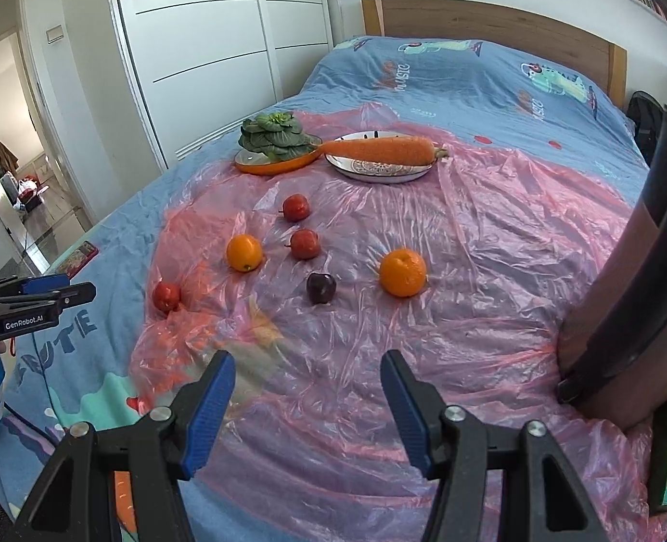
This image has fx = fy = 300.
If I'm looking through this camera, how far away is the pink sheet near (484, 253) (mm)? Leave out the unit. 285
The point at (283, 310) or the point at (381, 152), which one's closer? point at (283, 310)
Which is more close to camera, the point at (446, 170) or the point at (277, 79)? point at (446, 170)
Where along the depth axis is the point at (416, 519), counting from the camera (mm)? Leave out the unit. 136
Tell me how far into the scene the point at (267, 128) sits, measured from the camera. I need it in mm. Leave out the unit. 474
